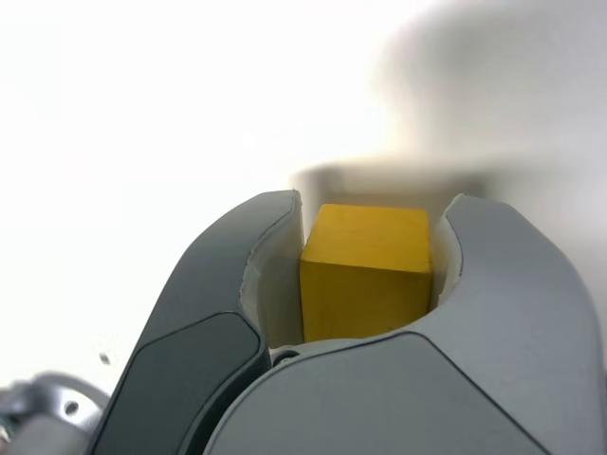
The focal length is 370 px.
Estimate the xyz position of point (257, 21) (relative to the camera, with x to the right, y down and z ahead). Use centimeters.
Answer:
(-1.7, -8.1, 14.3)

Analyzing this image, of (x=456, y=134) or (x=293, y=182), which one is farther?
(x=293, y=182)

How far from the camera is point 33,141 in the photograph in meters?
0.199

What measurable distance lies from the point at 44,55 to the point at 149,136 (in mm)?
59

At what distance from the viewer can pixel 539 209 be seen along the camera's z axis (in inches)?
6.03

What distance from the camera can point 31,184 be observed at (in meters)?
0.215

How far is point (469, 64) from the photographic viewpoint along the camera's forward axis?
5.26 inches

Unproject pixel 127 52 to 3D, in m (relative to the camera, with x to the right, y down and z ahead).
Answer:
(-0.076, -0.078, 0.162)

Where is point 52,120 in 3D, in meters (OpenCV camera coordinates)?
(-0.128, -0.055, 0.189)

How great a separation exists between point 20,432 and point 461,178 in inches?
14.74

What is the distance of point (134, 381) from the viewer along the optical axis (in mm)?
64

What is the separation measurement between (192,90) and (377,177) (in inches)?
3.57

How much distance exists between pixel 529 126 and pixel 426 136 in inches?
1.47

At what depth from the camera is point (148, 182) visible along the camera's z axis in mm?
194

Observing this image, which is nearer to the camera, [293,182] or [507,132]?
[507,132]

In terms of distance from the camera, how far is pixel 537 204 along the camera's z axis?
15.2 centimetres

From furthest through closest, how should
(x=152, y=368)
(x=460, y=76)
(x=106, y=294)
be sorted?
(x=106, y=294) > (x=460, y=76) > (x=152, y=368)

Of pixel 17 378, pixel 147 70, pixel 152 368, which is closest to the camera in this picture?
pixel 152 368

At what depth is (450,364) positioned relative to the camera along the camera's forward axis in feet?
0.187

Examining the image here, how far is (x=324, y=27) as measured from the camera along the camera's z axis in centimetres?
13.9

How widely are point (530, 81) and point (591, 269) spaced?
0.089m

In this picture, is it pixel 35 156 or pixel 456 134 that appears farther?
pixel 35 156

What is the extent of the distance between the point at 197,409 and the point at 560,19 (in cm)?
15.5
